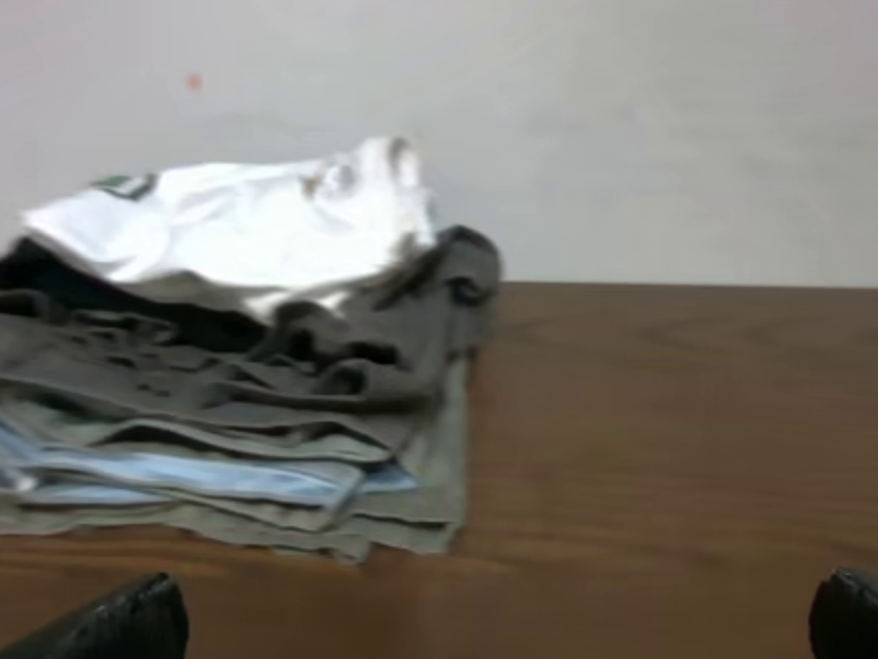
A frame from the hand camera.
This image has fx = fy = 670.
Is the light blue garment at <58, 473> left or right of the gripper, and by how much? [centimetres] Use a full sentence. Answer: The side offset from the fingertips to the light blue garment at <58, 473> works out to 21.0 cm left.
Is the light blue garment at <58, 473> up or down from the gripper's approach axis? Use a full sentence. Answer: To aim directly at the light blue garment at <58, 473>, the end effector must shift, in its own frame, down.
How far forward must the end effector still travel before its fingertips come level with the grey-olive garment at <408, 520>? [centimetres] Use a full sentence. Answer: In the gripper's forward direction, the gap from the tips to the grey-olive garment at <408, 520> measures 18.7 cm.
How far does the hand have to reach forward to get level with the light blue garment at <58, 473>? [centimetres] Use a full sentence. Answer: The approach depth from the fingertips to the light blue garment at <58, 473> is about 18.6 cm.
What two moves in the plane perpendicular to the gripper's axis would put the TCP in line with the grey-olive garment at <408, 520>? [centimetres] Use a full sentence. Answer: To line the gripper up with the grey-olive garment at <408, 520> in its own frame, it should move 4.5 cm left and 13.6 cm down.
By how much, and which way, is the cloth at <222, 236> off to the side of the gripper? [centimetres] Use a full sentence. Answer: The lateral shift required before the jaws line up with the cloth at <222, 236> is 15.2 cm left.
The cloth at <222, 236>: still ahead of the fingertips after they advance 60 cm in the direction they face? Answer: No
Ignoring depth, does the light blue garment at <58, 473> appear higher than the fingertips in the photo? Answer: Yes.
